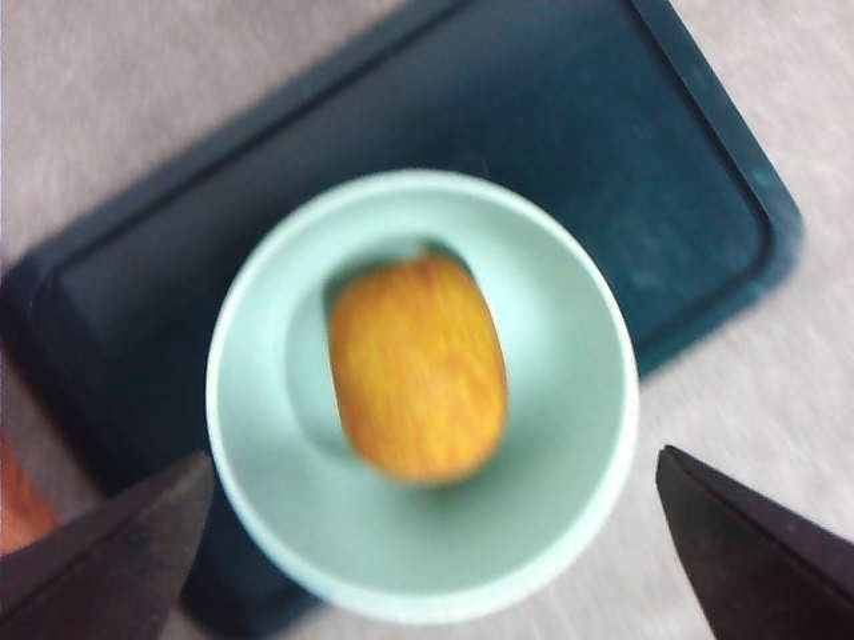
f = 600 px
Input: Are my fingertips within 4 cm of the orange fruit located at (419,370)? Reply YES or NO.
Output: NO.
